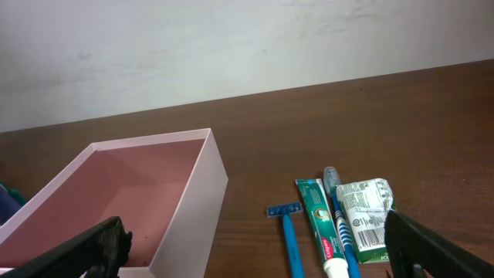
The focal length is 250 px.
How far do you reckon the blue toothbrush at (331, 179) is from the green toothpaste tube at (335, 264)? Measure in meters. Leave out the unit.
0.110
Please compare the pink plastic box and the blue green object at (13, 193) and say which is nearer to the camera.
pink plastic box
